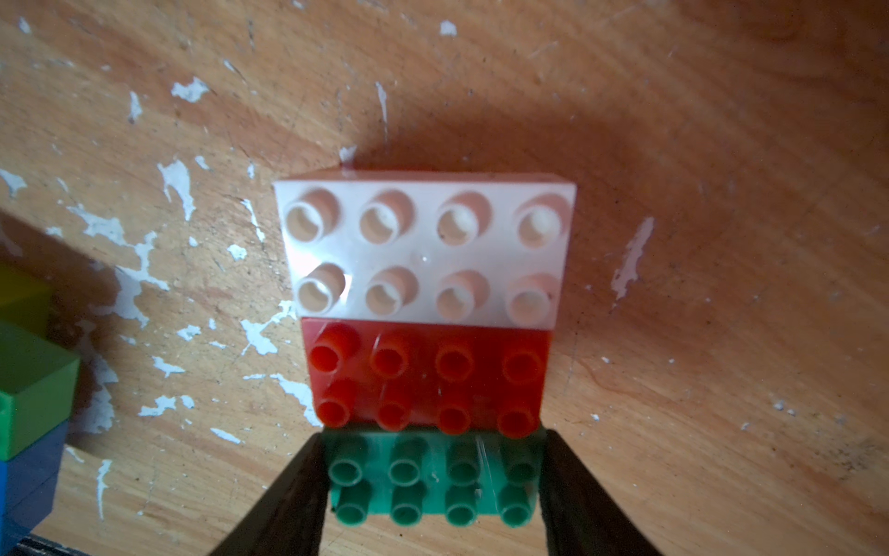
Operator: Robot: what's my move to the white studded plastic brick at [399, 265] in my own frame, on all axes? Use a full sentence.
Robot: Your fingertips get to the white studded plastic brick at [399, 265] if you move the hand 9 mm to the left, 57 mm up and 3 mm forward.
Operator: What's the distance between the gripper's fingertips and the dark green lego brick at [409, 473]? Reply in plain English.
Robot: Distance from the fingertips to the dark green lego brick at [409, 473]: 13 mm.
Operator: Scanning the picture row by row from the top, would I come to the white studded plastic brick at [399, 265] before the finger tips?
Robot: Yes.
